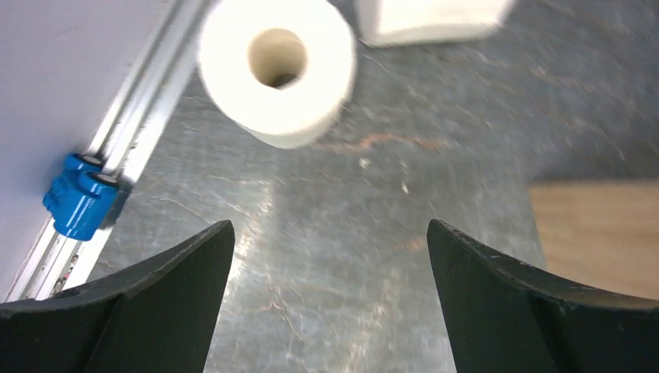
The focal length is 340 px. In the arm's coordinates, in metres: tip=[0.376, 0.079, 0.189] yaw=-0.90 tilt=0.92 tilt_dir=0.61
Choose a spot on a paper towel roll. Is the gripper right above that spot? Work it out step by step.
Paper towel roll: pixel (277, 61)
Spot straight below the gripper: (319, 213)
Error right in the image ≈ -0.032 m
Error up in the image ≈ 0.115 m
Image right, in the arm's axes = (cos(yaw), sin(yaw)) = (cos(-0.90), sin(-0.90)) = (0.622, -0.783)
Image up, in the arm's axes = (-sin(yaw), cos(yaw)) = (0.783, 0.622)
Move = error right × image right + error up × image up = -0.032 × (0.622, -0.783) + 0.115 × (0.783, 0.622) = (0.070, 0.097) m
Goal = tip + move = (0.376, 0.079) + (0.070, 0.097) = (0.446, 0.176) m
Distance to move = √(0.070² + 0.097²) = 0.120 m
Lined up (within 0.02 m)? 0.120 ≥ 0.02, so no
